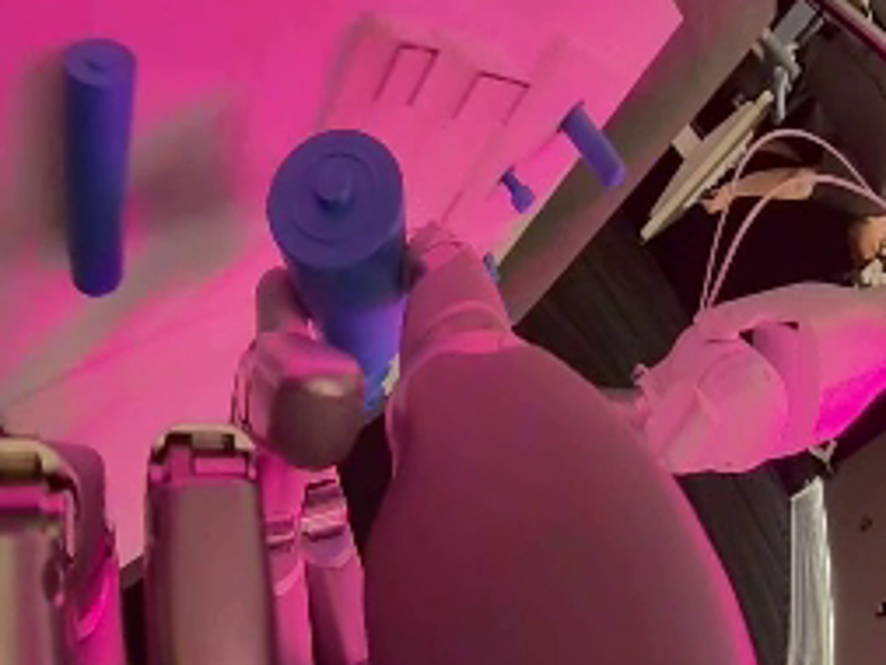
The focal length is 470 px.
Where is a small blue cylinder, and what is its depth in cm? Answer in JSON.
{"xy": [99, 75], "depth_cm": 6.8}
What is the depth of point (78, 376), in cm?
14.0
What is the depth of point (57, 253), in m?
0.101
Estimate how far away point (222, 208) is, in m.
0.135
